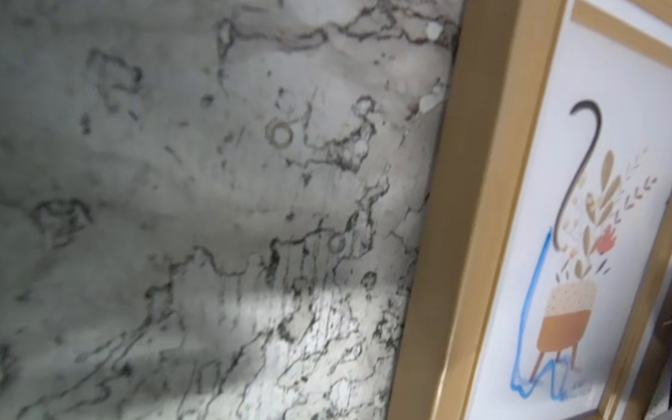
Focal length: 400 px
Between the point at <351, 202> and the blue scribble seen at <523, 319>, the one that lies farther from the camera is the blue scribble seen at <523, 319>.
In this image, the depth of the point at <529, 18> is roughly 92 millimeters.
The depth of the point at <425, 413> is 116 millimeters.
